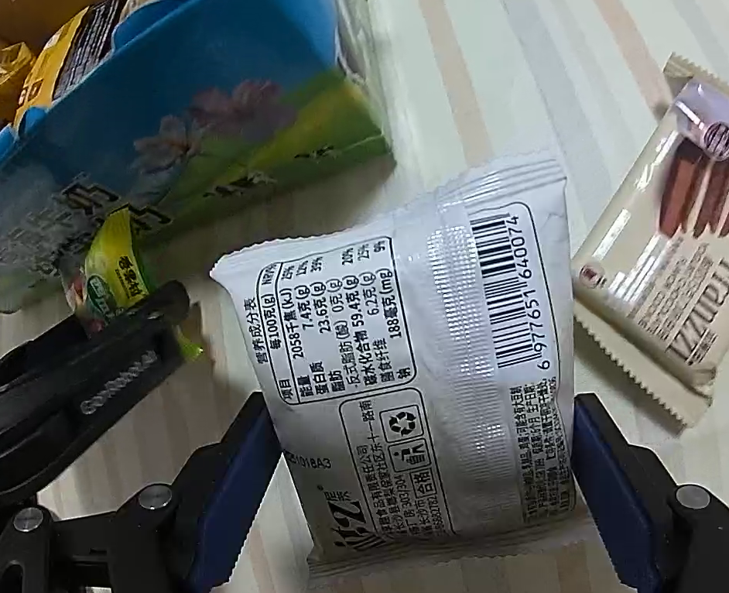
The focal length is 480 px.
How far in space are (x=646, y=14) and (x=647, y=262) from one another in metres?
0.118

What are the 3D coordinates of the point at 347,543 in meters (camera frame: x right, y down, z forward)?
(-0.006, 0.068, 0.120)

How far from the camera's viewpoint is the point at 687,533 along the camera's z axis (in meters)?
0.059

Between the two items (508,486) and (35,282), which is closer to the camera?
(508,486)

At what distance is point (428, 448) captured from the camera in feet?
0.348

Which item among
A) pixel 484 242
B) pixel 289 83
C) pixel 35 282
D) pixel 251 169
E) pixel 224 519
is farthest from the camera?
pixel 35 282

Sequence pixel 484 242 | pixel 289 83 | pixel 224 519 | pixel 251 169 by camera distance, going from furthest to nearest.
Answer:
pixel 251 169 → pixel 289 83 → pixel 484 242 → pixel 224 519

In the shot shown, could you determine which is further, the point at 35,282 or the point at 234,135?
the point at 35,282

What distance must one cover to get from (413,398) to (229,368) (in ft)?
0.404

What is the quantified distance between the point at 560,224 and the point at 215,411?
166 millimetres

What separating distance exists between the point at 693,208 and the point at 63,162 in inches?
9.20

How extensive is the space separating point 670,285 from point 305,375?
12.6 centimetres

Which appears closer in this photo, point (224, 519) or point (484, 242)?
point (224, 519)

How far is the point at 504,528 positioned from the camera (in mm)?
112

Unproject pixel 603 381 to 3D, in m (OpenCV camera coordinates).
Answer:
(0.083, 0.031, 0.152)

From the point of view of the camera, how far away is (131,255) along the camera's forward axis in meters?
0.178

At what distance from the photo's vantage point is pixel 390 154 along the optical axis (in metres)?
0.196

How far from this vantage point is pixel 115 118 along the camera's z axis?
138mm

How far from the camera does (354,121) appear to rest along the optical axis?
17.3cm

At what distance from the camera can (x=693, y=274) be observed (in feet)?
0.459

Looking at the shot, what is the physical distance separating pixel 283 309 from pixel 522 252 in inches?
2.20

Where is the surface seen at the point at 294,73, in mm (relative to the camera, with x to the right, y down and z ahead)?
(-24, -70, 140)

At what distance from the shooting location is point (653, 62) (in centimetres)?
15.5
